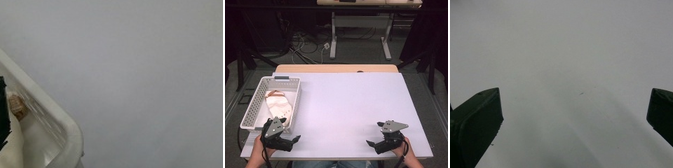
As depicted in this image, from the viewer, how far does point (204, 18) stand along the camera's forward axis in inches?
9.79

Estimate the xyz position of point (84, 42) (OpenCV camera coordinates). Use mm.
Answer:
(-29, -43, 248)

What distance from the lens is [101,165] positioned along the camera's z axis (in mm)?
177

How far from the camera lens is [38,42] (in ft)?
0.842

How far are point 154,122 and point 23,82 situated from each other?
111 mm

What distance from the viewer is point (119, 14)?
0.871 ft

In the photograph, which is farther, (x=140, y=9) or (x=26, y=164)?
(x=140, y=9)

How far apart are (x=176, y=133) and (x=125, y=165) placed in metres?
0.046

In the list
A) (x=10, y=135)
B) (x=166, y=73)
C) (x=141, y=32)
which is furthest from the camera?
(x=141, y=32)

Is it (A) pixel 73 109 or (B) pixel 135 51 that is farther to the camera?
(B) pixel 135 51

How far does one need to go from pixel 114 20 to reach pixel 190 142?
15.2 cm

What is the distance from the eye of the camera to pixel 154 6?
267 millimetres

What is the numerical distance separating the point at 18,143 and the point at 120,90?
0.309ft

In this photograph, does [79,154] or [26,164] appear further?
[26,164]

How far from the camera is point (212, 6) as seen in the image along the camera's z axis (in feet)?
0.843

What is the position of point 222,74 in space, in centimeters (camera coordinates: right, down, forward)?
(9.7, -0.8, 20.9)

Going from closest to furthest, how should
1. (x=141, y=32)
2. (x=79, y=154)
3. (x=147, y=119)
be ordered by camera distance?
(x=79, y=154) → (x=147, y=119) → (x=141, y=32)

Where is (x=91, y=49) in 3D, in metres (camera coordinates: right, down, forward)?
(-0.020, -0.035, 0.241)

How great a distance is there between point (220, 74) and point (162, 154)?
0.089 metres

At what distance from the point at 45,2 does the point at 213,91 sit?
22.2 centimetres

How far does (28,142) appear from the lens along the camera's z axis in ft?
0.629

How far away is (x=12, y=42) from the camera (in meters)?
0.262

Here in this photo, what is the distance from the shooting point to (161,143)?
0.182 m
